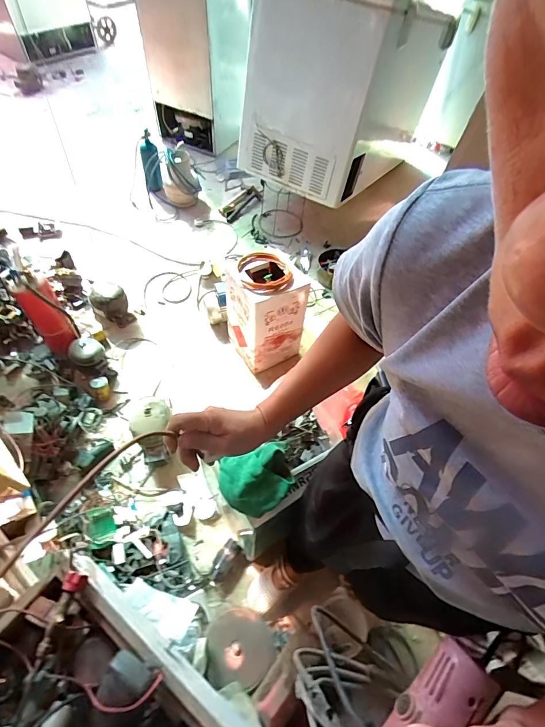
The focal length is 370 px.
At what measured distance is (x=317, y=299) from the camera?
191.8 centimetres

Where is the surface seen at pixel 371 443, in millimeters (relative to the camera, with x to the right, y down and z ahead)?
(128, 104, 472)

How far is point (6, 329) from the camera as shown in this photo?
1.519m

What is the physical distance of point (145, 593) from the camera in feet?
3.264

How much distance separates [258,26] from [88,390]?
1.674 metres

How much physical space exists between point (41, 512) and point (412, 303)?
1.238m

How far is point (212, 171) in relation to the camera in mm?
2477

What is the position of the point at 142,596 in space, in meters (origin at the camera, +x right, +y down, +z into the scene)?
(-0.348, 0.625, 0.983)

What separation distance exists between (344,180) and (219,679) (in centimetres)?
199.4

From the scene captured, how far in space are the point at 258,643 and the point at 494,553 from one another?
1.082 m

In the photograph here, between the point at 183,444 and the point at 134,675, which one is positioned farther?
the point at 134,675

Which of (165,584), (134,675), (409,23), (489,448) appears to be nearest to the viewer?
(489,448)

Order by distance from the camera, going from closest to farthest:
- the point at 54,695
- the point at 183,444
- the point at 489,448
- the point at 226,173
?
the point at 489,448, the point at 183,444, the point at 54,695, the point at 226,173

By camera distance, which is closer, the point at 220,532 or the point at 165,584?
the point at 165,584

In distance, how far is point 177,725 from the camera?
1.794 ft

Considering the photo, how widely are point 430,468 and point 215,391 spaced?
1.431m

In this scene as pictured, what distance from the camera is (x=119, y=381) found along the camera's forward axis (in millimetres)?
1551

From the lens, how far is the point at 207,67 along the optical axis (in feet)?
6.589

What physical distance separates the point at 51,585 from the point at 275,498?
0.416m

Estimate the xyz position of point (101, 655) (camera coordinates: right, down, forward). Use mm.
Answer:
(-265, 453, 567)

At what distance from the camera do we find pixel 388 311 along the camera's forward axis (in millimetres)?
266

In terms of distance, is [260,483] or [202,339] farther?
[202,339]

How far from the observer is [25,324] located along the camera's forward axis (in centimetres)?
156.0
